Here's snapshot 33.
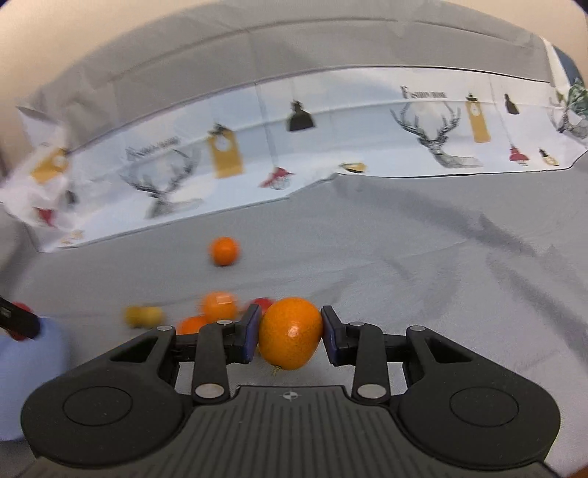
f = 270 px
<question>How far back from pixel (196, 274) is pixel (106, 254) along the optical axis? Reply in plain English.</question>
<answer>I'd say 7.2 centimetres.</answer>
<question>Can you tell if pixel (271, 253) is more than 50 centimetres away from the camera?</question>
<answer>No.</answer>
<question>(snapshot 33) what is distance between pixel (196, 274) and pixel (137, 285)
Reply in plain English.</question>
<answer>9.2 centimetres or so.</answer>
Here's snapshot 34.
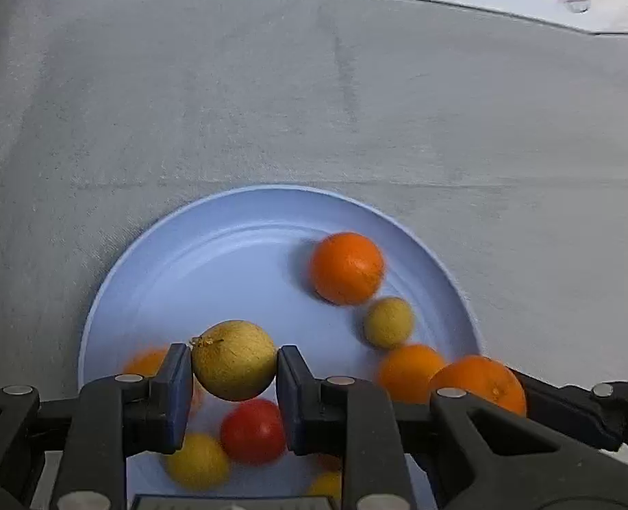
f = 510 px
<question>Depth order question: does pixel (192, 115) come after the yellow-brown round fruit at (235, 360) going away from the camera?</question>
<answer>Yes.</answer>
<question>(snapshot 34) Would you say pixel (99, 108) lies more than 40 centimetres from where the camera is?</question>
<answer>No.</answer>
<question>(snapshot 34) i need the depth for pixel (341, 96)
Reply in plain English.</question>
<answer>Roughly 34.6 centimetres from the viewpoint.</answer>
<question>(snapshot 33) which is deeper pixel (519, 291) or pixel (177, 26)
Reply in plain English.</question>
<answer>Pixel (177, 26) is deeper.</answer>
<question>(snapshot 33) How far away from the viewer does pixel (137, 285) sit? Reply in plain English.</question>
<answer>It's about 33.2 centimetres away.</answer>
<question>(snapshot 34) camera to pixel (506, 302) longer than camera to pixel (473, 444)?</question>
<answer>Yes.</answer>
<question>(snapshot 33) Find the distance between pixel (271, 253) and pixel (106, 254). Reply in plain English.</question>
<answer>Somewhere around 30.9 centimetres.</answer>
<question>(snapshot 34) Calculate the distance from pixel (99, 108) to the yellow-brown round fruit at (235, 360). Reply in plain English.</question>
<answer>Roughly 23.7 centimetres in a straight line.</answer>
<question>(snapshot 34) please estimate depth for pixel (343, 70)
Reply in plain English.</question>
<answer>Roughly 35.9 centimetres.</answer>
